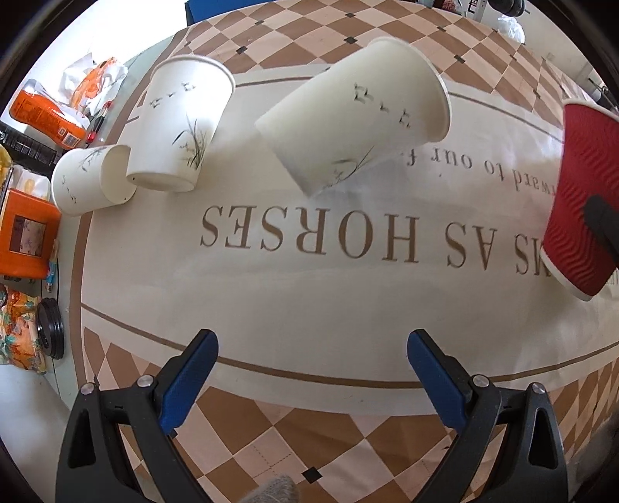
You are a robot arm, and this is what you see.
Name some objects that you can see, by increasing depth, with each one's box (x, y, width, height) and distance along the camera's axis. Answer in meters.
1. white paper cup: [255, 37, 196, 158], 0.085 m
2. white paper cup: [127, 55, 108, 137], 0.111 m

